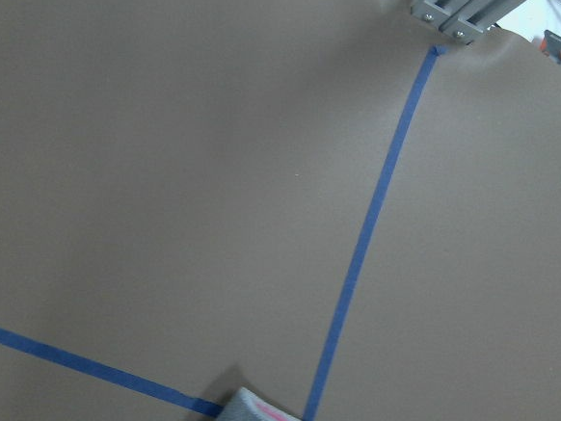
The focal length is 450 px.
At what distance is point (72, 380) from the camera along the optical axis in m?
0.306

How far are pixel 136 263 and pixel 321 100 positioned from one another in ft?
0.623

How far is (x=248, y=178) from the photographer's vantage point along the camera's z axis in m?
0.342

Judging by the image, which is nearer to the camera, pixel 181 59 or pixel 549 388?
pixel 181 59

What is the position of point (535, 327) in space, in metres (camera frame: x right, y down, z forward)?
(0.224, 0.103, 0.398)

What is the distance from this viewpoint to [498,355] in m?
0.388

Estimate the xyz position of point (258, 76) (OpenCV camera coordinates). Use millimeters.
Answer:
(-17, -104, 348)

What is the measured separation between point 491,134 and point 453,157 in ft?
0.144

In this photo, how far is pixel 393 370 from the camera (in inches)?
14.34

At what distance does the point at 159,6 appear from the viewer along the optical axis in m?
0.328

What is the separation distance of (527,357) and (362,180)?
0.216m

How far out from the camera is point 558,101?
1.364 feet

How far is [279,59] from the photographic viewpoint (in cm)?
35.2

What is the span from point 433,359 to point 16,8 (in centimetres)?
41.2

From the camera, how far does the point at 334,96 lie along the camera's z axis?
36.2cm

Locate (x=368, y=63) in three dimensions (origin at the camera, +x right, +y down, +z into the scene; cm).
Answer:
(7.3, -12.2, 37.1)

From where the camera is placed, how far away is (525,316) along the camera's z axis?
1.300 feet

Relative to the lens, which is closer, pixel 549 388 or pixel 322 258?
pixel 322 258

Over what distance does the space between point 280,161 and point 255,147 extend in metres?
0.022

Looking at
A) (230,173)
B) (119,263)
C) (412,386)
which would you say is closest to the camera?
(119,263)

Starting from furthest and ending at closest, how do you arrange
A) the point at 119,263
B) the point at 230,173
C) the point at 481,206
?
the point at 481,206 → the point at 230,173 → the point at 119,263

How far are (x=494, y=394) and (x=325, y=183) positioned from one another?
23.3 centimetres

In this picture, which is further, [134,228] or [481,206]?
[481,206]
